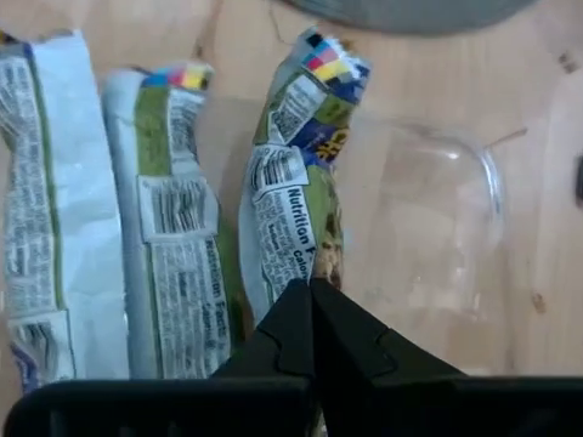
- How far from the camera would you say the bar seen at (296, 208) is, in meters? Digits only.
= 0.119
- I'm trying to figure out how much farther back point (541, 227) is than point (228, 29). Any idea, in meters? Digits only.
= 0.054
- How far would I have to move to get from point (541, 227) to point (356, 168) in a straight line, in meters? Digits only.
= 0.118
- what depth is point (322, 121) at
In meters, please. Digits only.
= 0.128
